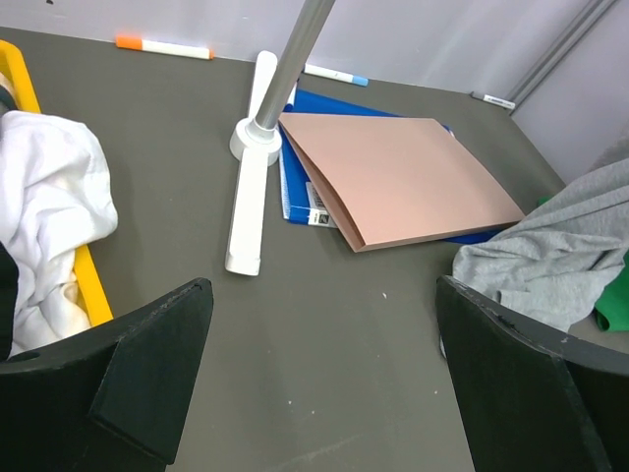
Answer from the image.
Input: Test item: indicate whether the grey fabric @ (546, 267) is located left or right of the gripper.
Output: right
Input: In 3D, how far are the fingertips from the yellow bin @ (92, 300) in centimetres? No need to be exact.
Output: 18cm
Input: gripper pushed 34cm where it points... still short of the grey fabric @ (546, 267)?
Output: no
